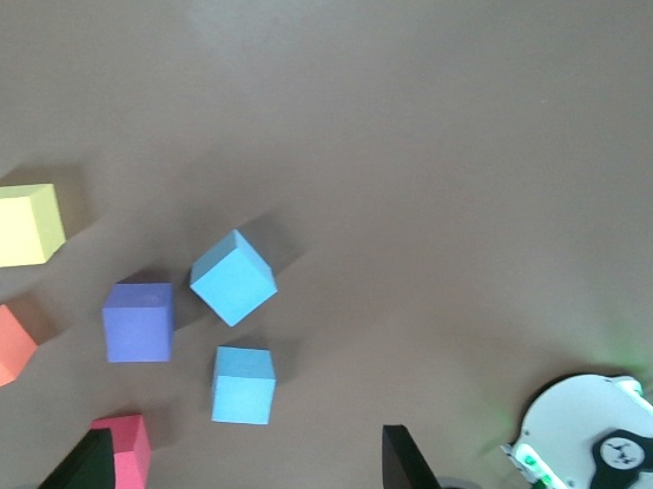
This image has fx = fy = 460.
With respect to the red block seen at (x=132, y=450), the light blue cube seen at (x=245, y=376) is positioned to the right in the frame.
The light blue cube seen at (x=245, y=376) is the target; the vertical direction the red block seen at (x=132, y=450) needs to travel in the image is up.
